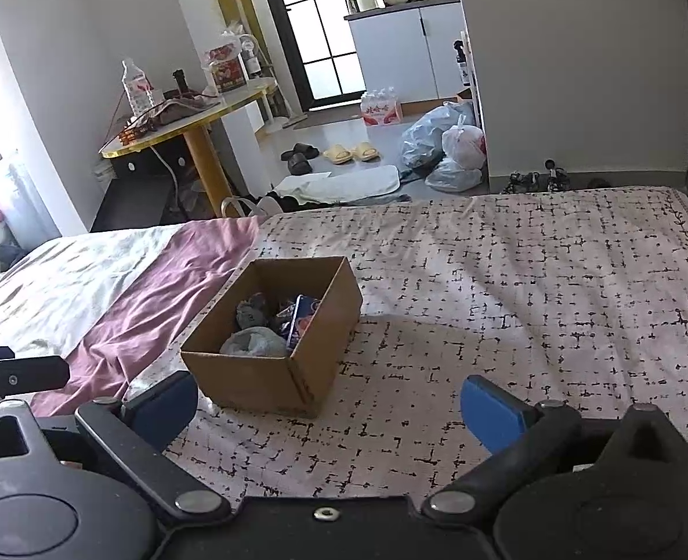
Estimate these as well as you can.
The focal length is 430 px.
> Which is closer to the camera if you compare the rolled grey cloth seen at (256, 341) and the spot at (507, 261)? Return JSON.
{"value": "rolled grey cloth seen at (256, 341)"}
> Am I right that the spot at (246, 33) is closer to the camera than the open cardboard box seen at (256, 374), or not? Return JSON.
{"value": false}
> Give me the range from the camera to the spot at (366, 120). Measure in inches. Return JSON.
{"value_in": 106}
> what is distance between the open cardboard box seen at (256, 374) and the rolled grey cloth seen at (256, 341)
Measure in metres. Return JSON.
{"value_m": 0.07}
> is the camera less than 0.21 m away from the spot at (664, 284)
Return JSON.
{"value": false}
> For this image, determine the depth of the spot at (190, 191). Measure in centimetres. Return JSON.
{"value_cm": 163}
